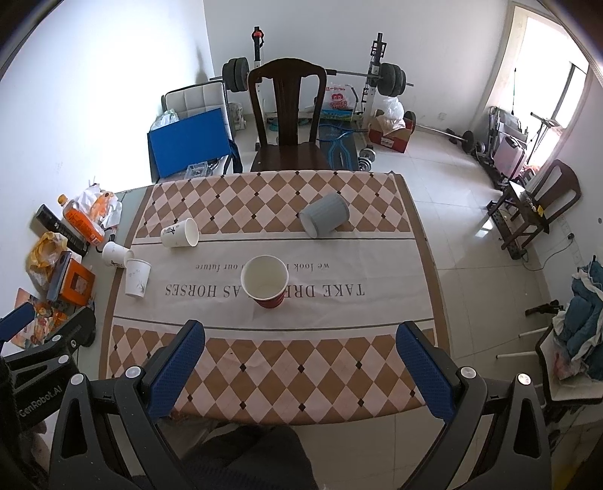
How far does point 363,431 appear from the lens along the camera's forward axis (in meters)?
0.886

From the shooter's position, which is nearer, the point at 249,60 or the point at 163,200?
the point at 163,200

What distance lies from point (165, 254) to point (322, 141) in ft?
5.181

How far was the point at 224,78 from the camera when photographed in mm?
1387

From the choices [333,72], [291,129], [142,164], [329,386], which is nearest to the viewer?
[329,386]

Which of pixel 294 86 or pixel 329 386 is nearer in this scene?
pixel 329 386

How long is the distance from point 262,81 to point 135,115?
4.689 feet

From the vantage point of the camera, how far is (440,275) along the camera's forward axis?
4.366ft

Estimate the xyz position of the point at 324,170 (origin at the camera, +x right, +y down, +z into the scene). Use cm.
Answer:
(8.0, -27.8, 71.9)

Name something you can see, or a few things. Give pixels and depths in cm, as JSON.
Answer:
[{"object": "upright white cup", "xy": [136, 277], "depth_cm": 47.7}, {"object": "grey cup", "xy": [325, 213], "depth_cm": 53.9}, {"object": "red paper cup", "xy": [264, 280], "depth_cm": 45.4}]

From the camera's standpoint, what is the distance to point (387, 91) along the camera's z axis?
1.517m

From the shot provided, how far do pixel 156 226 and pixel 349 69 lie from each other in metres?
2.245

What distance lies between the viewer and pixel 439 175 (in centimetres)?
182.1

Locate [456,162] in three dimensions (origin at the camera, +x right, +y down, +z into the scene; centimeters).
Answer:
(173.0, -103.4, 197.4)

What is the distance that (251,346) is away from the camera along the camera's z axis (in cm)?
46.4

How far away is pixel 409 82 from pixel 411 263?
7.658 feet

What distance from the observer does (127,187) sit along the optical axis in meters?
0.869

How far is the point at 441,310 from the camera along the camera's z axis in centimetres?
49.6
